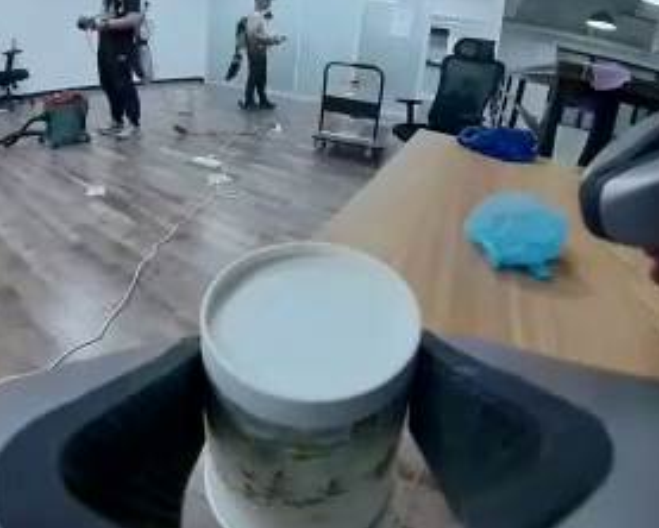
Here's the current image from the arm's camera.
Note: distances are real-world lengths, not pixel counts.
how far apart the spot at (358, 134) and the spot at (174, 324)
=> roughly 2.38 meters
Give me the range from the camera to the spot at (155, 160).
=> roughly 2.46 meters
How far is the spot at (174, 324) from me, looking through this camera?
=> roughly 1.25 meters
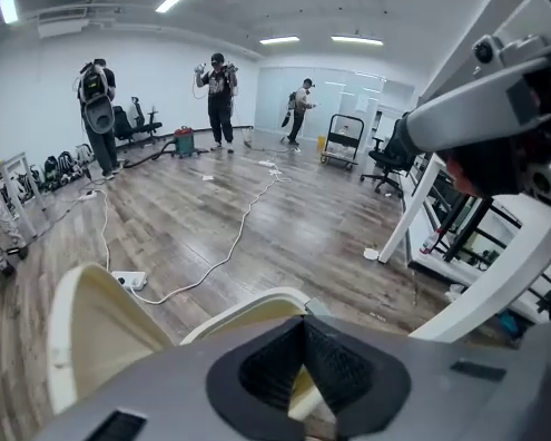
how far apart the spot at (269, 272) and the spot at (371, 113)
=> roughly 5.37 meters
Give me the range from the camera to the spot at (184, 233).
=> roughly 1.06 meters
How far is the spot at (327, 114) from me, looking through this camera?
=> roughly 4.59 meters
